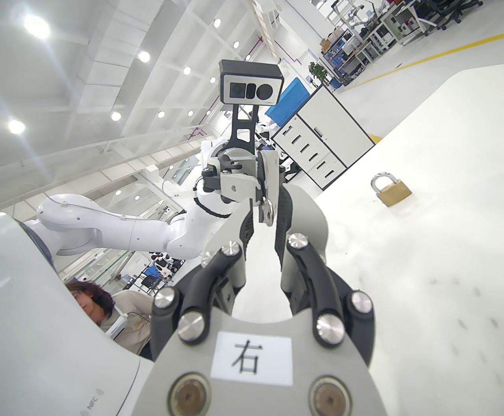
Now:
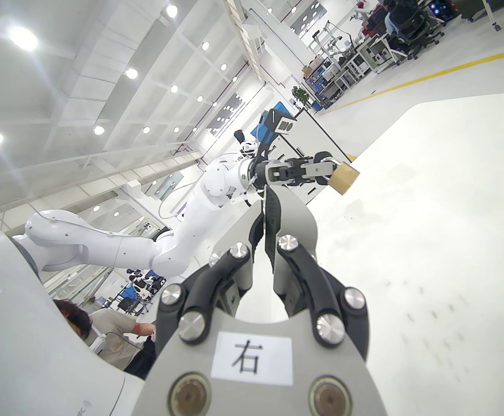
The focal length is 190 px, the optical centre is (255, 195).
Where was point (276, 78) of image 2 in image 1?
[292, 54]
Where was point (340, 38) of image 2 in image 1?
[362, 7]
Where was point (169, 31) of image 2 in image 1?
[180, 10]
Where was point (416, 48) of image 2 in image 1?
[447, 17]
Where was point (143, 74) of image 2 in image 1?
[155, 57]
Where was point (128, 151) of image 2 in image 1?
[144, 137]
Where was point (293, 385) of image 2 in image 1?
on the gripper
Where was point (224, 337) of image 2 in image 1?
on the gripper
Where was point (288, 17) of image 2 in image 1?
out of view
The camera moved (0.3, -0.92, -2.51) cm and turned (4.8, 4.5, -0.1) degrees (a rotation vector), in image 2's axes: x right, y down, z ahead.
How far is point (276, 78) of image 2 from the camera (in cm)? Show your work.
Match in image 1: (292, 54)
Lens distortion: small
Corrected for the turn = (292, 54) rotated by (-4.8, -4.5, 0.1) degrees = (275, 79)
Shift in x = 275 − 276 = -1 px, too small to triangulate
Depth by eye ≈ 644.5 cm
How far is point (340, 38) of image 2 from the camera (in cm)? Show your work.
Match in image 1: (362, 7)
Lens distortion: too large to triangulate
Depth by eye ≈ 525.0 cm
